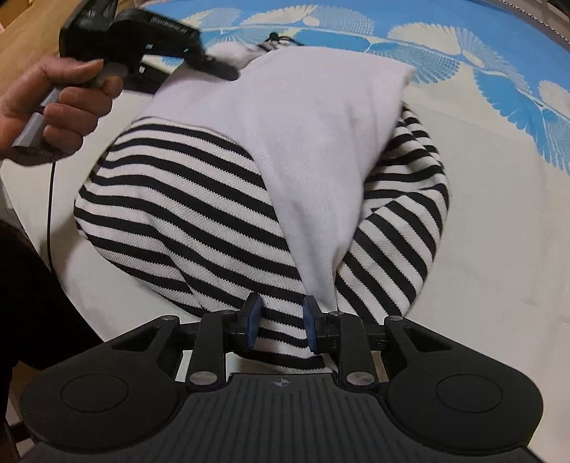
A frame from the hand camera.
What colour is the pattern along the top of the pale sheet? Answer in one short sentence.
The pattern is blue.
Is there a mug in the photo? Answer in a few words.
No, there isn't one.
Using depth, how far is the garment at (x=278, y=171) from the point at (x=265, y=295)? Reply in plain English.
I'd say 7.0 centimeters.
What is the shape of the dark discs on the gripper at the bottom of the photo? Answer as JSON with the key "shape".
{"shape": "round"}
